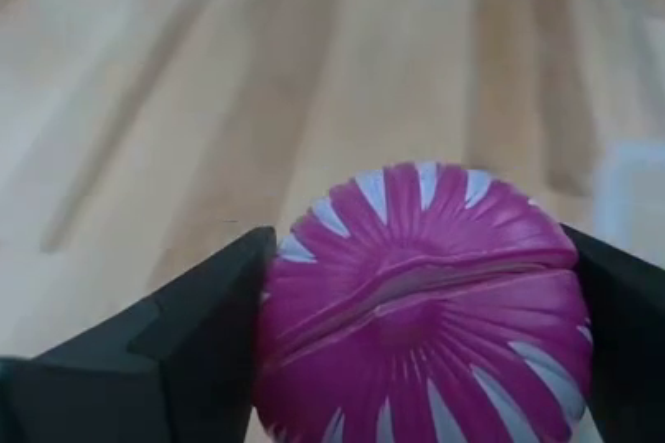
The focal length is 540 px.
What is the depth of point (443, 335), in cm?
6.7
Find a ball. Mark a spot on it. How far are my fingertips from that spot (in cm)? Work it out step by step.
Where the fingertips would meet: pixel (409, 245), depth ≈ 10.9 cm
Ball: pixel (427, 345), depth ≈ 6.6 cm
Forward = object depth - fingertip depth = 6.6 - 10.9 = -4.3 cm
Right of the fingertips ≈ -0.2 cm
Down from the fingertips ≈ 0.5 cm
Distance = sqrt(forward^2 + right^2 + down^2) = sqrt((-4.3)^2 + (-0.2)^2 + 0.5^2) = 4.3 cm
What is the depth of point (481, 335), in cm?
6.8
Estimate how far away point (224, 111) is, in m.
0.298
